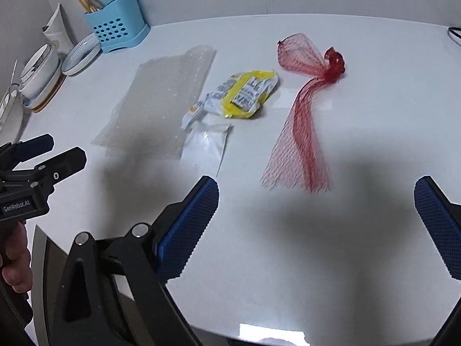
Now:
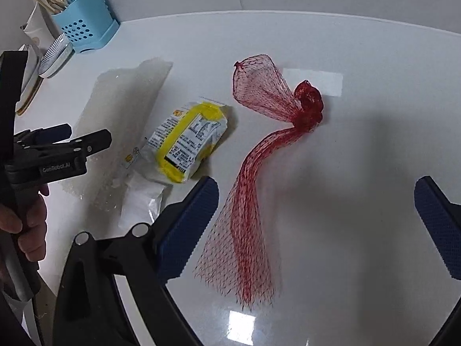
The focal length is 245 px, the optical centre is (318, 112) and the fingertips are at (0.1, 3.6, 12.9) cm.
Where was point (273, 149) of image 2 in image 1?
[314, 89]
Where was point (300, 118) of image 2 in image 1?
[329, 72]
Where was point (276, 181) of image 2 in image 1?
[318, 111]
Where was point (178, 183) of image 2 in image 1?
[243, 120]
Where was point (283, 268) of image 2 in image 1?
[332, 171]
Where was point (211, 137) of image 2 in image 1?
[267, 88]
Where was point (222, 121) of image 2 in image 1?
[273, 78]
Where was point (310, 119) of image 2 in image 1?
[336, 71]
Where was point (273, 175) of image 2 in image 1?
[314, 107]
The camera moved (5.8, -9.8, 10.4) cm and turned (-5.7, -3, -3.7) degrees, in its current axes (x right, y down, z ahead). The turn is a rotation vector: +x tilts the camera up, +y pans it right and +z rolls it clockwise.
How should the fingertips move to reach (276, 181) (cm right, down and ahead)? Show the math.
Same point in image 1: (318, 111)
Lens distortion: small
With the camera's turn undone = (318, 111) rotated by (5.7, 3, 3.7) degrees = (332, 87)
Shift in y = 87 − 181 = -94 px
Pixels from centre = 87 − 112 = -25 px
Depth = (focal length × move down − pixels from centre × move ahead) / shift = (245 × (-9.8) − (-25) × 10.4) / (-94) = (-2401 − (-260)) / (-94) = -2141 / (-94) = 22.8 cm
Right of the camera ≈ -4.0 cm
Down from the camera ≈ 6.6 cm
From the fingertips = (right, down, depth) − fingertips = (-4.0, 6.6, 22.8) − (0.1, 3.6, 12.9) = (-4.1, 3.0, 9.9) cm
Between the fingers? no
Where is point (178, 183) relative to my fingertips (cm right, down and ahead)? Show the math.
Same point in image 1: (243, 120)
Lens distortion: too large to triangulate
Depth ≈ 21.7 cm
Right of the camera ≈ -14.6 cm
Down from the camera ≈ 7.4 cm
From the fingertips = (right, down, depth) − fingertips = (-14.6, 7.4, 21.7) − (0.1, 3.6, 12.9) = (-14.7, 3.8, 8.8) cm
Between the fingers? no
